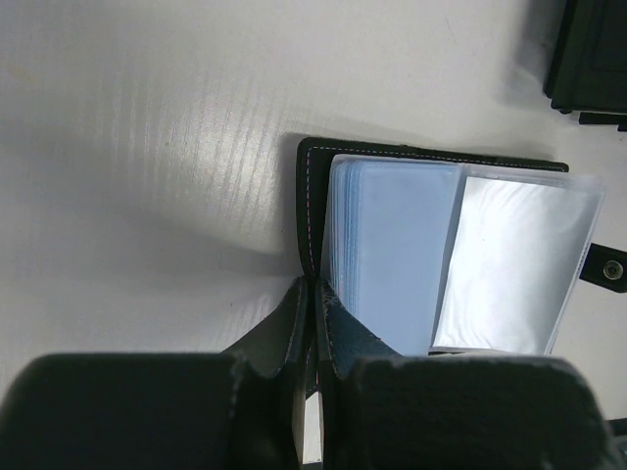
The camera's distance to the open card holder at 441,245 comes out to 0.15 m.
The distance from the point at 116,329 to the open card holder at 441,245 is 0.13 m.
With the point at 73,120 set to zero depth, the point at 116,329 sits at 0.02 m.
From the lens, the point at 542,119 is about 0.20 m away.
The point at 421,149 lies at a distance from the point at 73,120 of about 0.13 m.
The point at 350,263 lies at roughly 0.14 m from the camera.
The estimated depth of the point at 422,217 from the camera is 0.14 m.
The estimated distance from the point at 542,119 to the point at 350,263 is 0.14 m.
